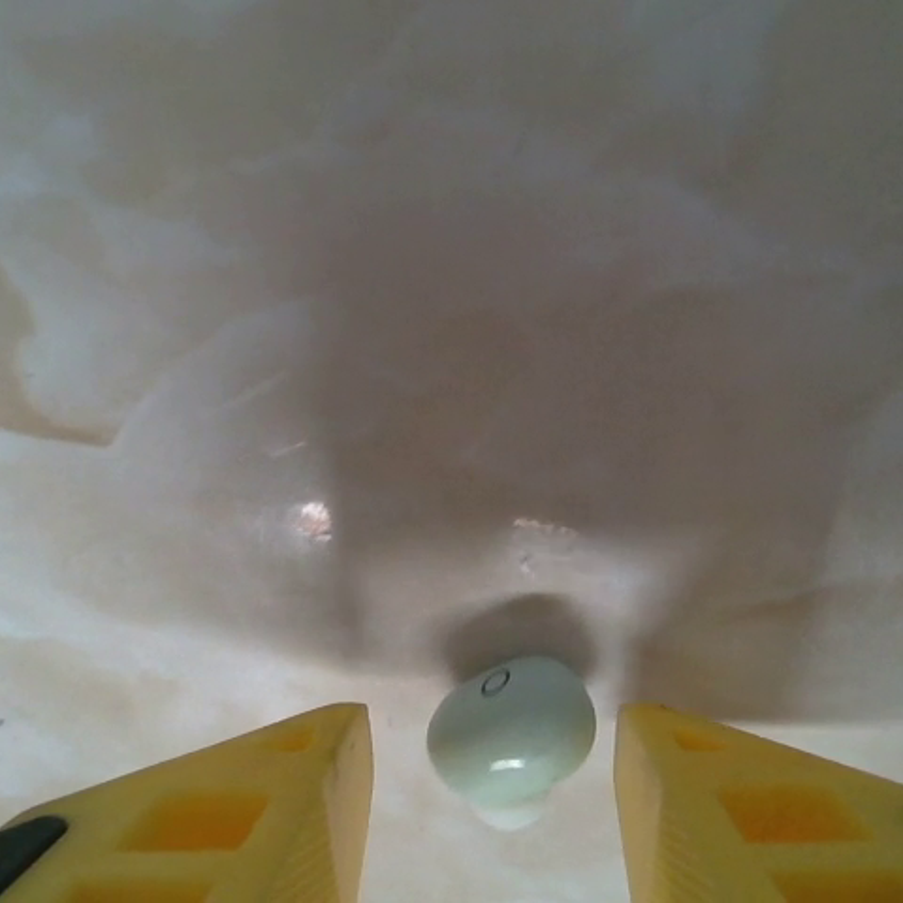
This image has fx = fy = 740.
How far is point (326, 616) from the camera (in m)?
0.097
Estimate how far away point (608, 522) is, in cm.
8.4
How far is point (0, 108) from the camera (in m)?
0.072
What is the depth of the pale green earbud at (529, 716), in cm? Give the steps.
True size ≈ 2.0 cm
Opposite edges: (458, 792), (572, 672)
Size in the image = sqrt((572 - 458)^2 + (792 - 672)^2) = 166 px
Depth = focal length * true size / size in the image = 740 * 2.0 / 166 = 8.9 cm
